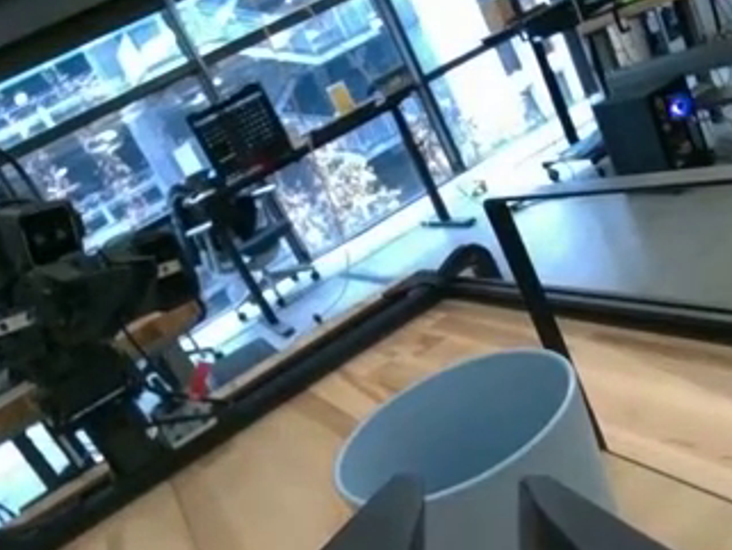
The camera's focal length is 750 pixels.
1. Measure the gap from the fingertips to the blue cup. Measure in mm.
approx. 149mm
